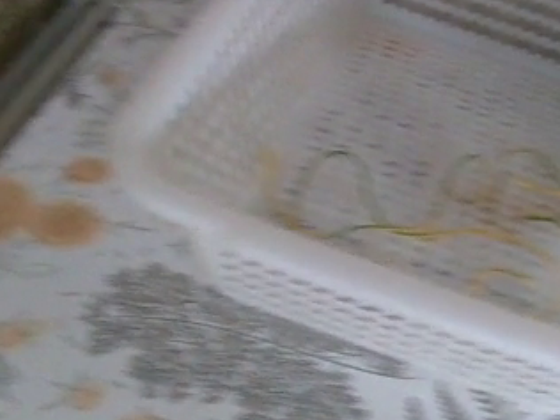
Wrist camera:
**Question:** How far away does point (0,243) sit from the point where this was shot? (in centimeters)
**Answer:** 36.1 cm

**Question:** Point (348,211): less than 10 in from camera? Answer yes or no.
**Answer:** no

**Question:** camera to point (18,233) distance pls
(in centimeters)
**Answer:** 36.6 cm

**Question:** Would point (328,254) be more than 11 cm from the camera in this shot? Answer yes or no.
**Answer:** yes

